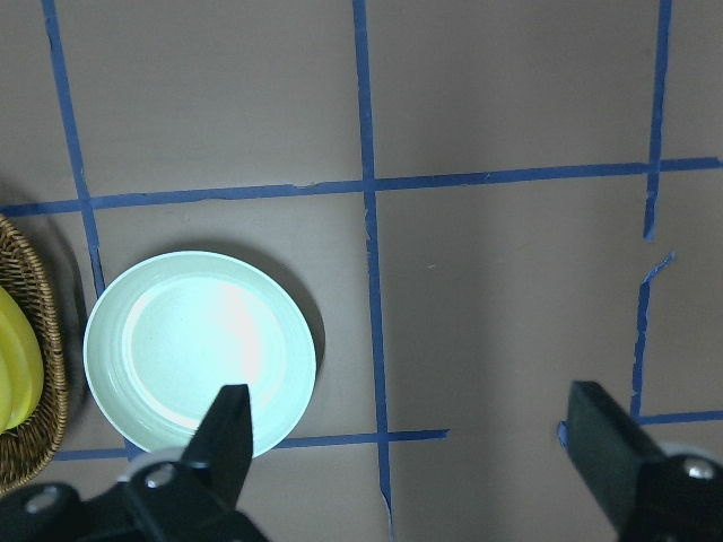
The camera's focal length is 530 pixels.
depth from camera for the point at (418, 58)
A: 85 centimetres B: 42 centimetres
B
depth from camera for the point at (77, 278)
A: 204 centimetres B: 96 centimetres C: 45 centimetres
C
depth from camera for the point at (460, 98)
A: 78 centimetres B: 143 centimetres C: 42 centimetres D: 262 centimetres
C
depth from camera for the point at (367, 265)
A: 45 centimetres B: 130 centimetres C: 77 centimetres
A
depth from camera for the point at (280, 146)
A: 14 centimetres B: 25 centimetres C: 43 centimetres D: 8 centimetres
C
